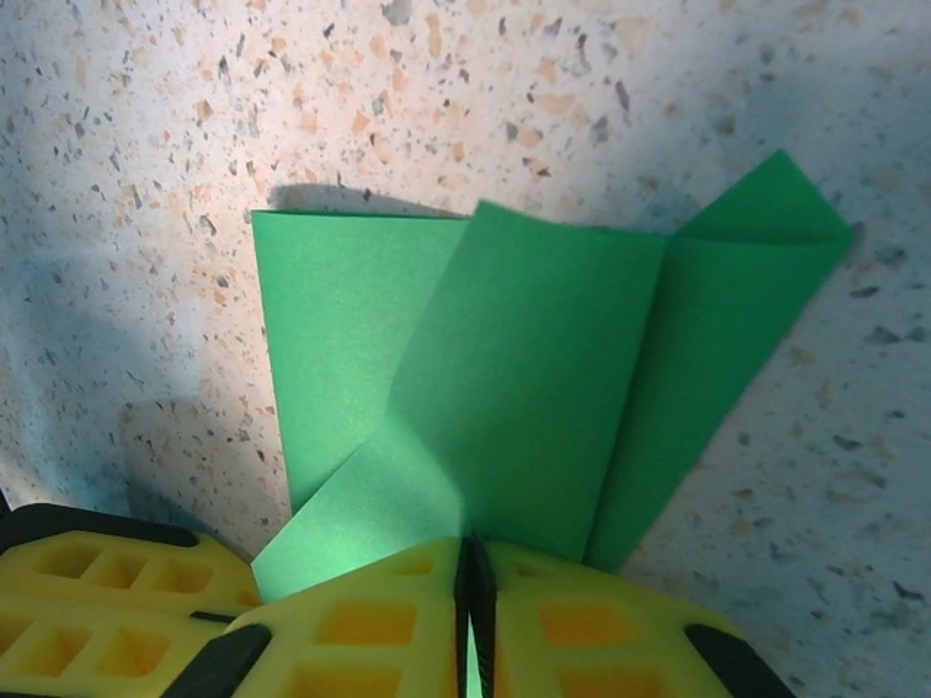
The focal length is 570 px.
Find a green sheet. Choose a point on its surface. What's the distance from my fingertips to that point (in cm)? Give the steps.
Where the fingertips would meet: at (476, 566), depth ≈ 9.3 cm
Green sheet: at (457, 359), depth ≈ 8.0 cm
Ahead = object depth − fingertip depth = 8.0 − 9.3 = -1.3 cm
Right of the fingertips ≈ -0.3 cm
Down from the fingertips ≈ -3.4 cm
Total distance = √(ahead² + right² + down²) = √((-1.3)² + (-0.3)² + (-3.4)²) = 3.7 cm
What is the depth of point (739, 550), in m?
0.07
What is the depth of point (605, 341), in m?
0.07
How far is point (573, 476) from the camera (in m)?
0.08
